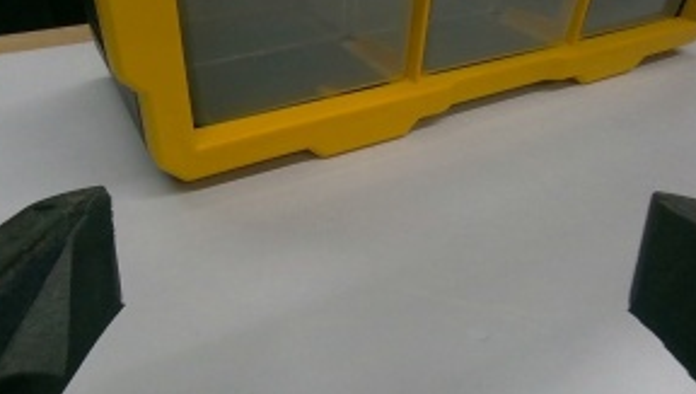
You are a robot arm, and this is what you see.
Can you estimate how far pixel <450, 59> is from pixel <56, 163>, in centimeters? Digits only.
20.8

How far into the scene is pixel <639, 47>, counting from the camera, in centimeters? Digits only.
35.0

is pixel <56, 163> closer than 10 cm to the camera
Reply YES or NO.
NO.

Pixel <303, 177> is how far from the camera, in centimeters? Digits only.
24.5

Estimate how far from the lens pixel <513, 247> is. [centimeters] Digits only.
21.5

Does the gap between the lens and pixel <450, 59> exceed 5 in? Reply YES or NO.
YES.

